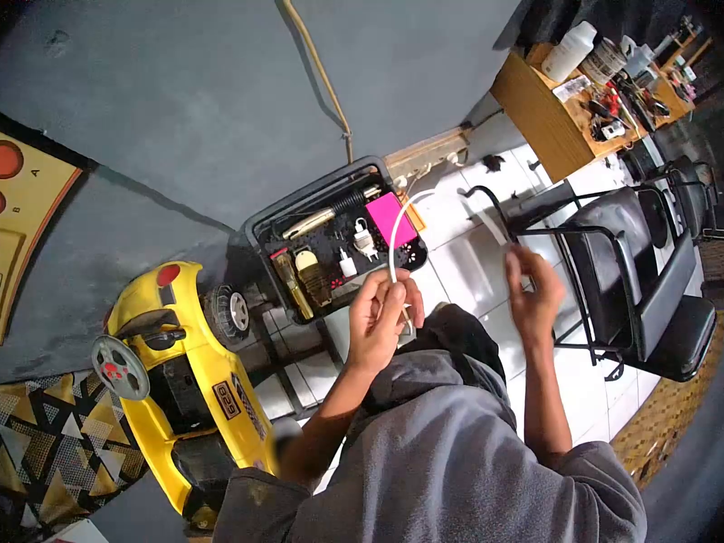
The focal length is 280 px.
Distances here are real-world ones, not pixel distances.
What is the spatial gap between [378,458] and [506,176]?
4.939 feet

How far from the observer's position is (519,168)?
131.7 cm

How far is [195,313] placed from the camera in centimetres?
50.9

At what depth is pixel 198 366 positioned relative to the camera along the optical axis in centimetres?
45.9

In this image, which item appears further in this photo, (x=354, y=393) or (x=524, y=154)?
(x=524, y=154)

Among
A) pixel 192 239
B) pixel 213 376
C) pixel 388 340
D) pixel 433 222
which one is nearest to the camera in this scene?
pixel 388 340

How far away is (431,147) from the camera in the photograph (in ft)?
2.260

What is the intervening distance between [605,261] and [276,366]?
4.689 ft

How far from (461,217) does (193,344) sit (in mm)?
1250

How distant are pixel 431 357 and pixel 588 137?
0.574m

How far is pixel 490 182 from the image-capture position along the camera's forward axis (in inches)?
51.63

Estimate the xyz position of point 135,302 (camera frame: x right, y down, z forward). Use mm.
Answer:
(-546, 70, 502)

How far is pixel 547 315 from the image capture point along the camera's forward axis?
0.279 meters

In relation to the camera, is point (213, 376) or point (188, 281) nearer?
point (213, 376)

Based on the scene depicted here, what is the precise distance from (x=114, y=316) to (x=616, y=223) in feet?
5.243

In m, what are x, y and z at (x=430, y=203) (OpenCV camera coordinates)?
(0.333, -0.332, 1.306)

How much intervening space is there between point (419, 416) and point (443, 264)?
1086mm

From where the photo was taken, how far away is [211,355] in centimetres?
50.1

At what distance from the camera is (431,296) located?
4.233 ft

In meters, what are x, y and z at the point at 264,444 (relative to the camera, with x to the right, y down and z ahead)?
(-0.220, 0.389, 0.510)

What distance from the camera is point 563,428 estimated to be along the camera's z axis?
0.273 metres

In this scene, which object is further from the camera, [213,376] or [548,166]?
[548,166]

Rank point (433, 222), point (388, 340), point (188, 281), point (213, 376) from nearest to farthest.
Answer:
point (388, 340)
point (213, 376)
point (188, 281)
point (433, 222)
